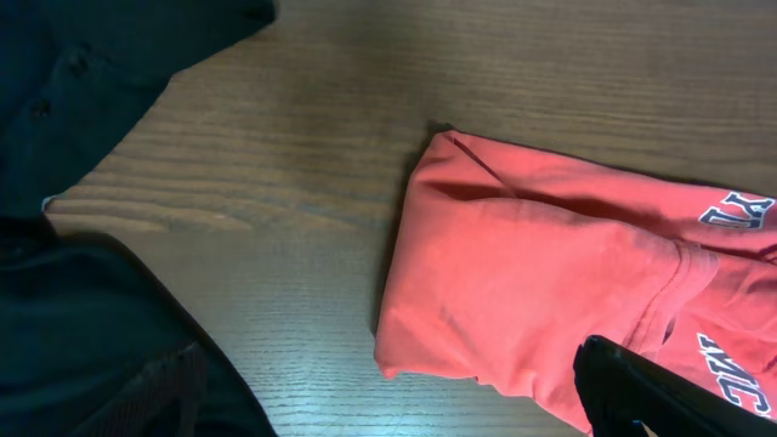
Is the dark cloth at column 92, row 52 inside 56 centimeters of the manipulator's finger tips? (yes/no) yes
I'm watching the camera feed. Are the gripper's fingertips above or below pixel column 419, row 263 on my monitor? below
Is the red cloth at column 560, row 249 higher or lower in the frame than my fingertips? higher
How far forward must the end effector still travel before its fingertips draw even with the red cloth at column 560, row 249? 0.159 meters
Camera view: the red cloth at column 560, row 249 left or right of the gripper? right
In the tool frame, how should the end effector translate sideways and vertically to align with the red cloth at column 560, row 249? right 0.114 meters, down 0.063 meters
